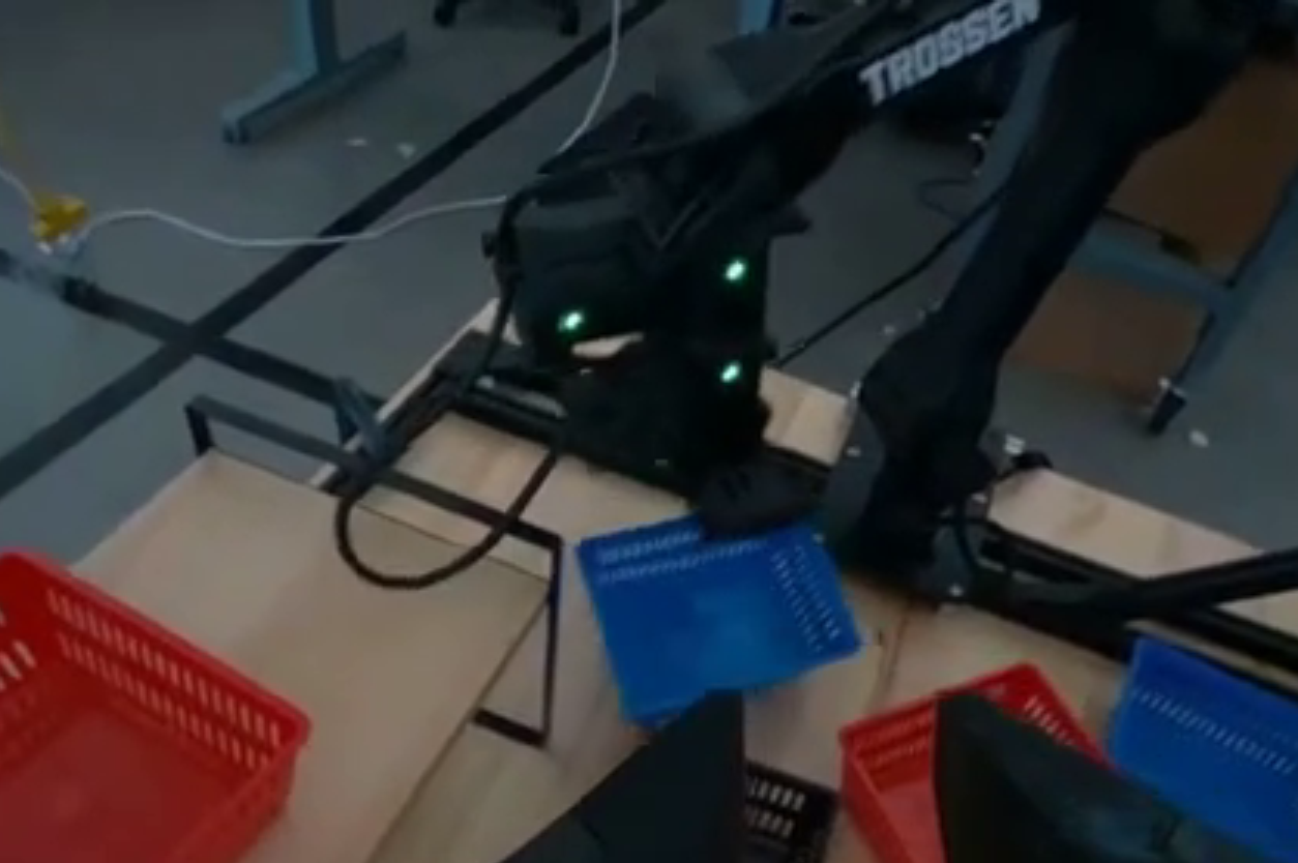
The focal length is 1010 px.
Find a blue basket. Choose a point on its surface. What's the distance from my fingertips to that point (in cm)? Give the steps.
Where the fingertips would meet: pixel (854, 744), depth ≈ 11.0 cm
Blue basket: pixel (725, 616), depth ≈ 67.2 cm
Forward = object depth - fingertip depth = 67.2 - 11.0 = 56.2 cm
Right of the fingertips ≈ -3.4 cm
Down from the fingertips ≈ 1.3 cm
Distance = √(forward² + right² + down²) = √(56.2² + (-3.4)² + 1.3²) = 56.3 cm
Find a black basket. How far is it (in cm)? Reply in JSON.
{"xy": [793, 808], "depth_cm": 57.1}
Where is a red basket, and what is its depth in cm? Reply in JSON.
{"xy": [26, 759], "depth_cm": 39.1}
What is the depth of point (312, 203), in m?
2.407
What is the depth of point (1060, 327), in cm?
239.7
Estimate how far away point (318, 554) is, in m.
0.486
